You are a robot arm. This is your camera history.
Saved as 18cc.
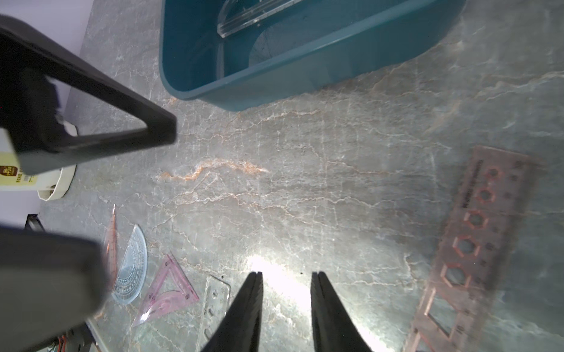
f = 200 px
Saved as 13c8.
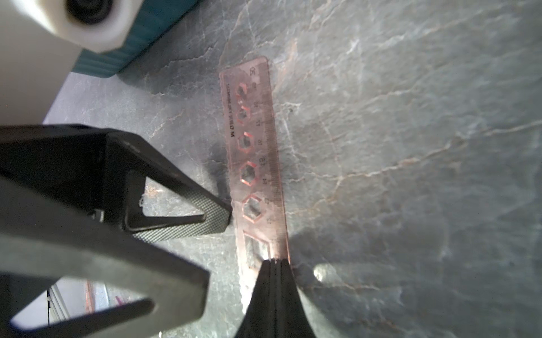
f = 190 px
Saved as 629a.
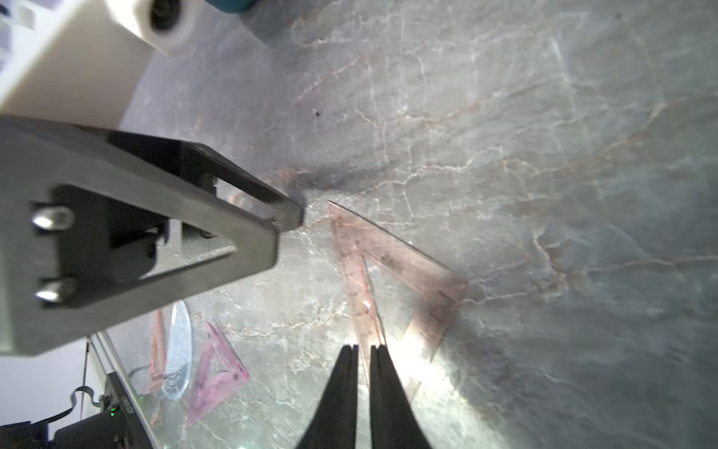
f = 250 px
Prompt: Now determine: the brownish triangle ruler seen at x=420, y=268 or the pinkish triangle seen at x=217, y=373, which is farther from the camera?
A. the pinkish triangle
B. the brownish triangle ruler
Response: A.

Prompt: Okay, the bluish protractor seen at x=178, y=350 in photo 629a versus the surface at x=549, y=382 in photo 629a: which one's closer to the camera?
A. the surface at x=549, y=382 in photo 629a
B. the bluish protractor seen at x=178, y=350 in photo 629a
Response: A.

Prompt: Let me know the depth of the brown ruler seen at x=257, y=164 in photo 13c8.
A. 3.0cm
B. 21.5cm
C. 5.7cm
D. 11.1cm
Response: D.

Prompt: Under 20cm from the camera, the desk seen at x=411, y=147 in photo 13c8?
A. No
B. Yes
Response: B.

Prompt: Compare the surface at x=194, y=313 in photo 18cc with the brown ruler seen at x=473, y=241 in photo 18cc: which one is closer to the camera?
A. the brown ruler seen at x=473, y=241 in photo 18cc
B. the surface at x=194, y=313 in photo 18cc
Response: A.

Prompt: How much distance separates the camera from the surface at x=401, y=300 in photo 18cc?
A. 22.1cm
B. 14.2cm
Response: B.

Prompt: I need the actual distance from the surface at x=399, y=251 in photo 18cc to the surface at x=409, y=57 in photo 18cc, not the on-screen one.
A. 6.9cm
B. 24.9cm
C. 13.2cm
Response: C.

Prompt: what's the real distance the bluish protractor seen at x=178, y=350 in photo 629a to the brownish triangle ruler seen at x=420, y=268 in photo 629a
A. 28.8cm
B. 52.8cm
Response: A.

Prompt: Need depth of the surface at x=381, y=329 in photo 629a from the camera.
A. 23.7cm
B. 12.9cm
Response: B.

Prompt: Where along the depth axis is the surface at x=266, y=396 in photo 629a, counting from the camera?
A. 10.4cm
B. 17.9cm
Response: B.

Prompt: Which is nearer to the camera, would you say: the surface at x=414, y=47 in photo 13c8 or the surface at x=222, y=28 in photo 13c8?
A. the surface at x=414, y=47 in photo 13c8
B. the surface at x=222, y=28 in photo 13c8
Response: A.

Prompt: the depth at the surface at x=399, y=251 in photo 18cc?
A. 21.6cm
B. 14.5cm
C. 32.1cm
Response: B.

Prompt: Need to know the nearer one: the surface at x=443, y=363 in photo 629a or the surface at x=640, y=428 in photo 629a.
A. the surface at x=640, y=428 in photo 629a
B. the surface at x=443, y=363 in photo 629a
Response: A.

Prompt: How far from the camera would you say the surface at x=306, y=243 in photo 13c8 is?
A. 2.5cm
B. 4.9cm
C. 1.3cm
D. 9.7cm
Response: D.

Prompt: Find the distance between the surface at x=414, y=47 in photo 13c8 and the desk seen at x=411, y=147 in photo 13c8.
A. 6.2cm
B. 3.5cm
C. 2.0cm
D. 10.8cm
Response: B.

